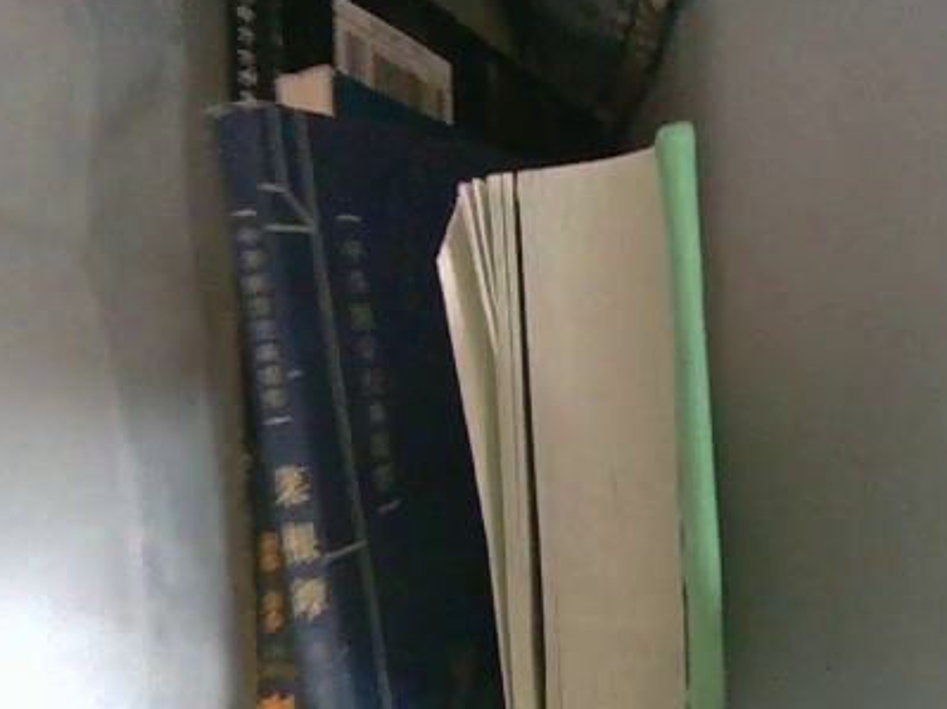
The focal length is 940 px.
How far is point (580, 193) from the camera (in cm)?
6.9
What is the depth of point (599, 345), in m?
0.07
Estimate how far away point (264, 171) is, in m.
0.15
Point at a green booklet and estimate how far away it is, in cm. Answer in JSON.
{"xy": [568, 262], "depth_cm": 6.9}
